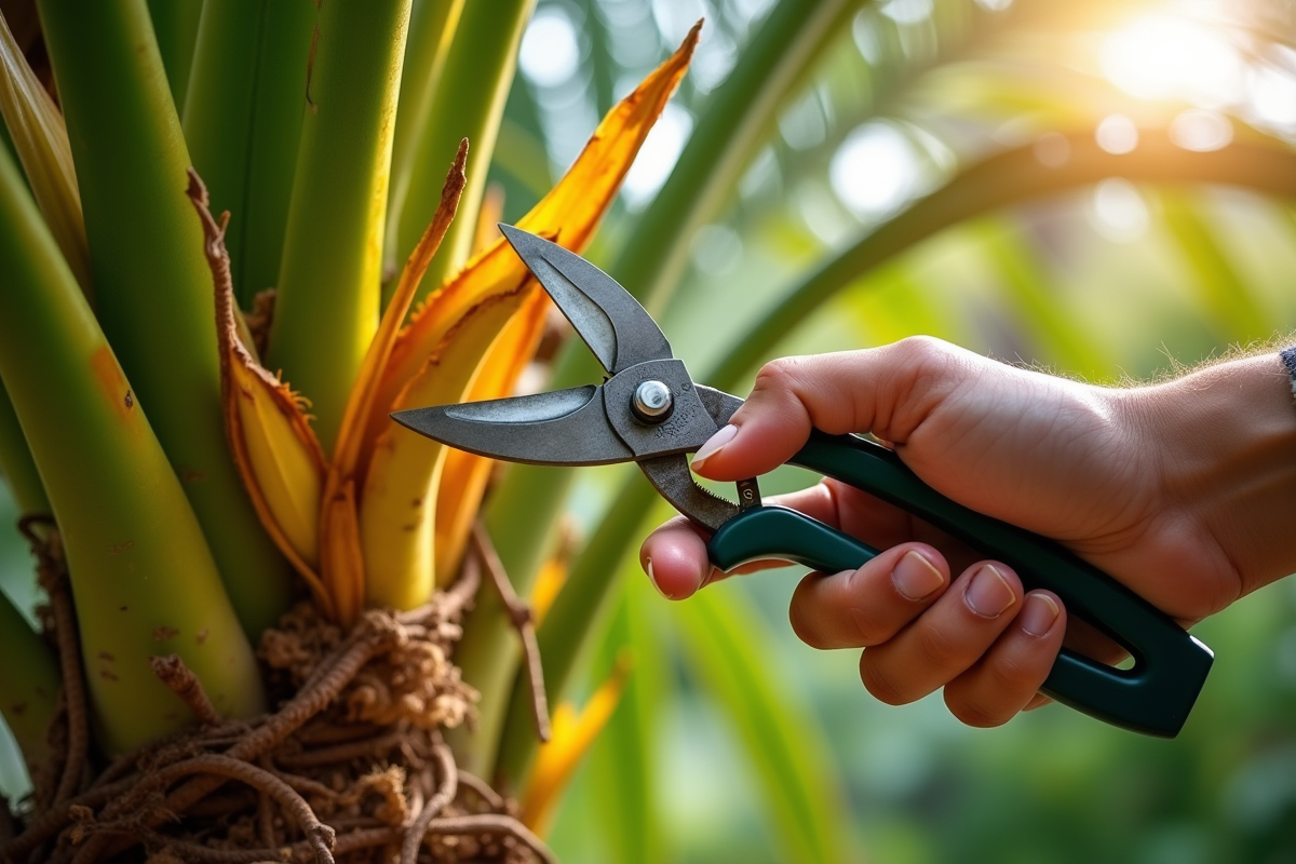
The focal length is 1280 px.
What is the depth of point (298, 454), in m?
0.29
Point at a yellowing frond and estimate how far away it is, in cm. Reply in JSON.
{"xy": [469, 339], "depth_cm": 27.7}
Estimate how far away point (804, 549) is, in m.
0.30
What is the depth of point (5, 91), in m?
0.26
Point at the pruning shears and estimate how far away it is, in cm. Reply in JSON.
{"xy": [760, 530], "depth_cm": 29.8}
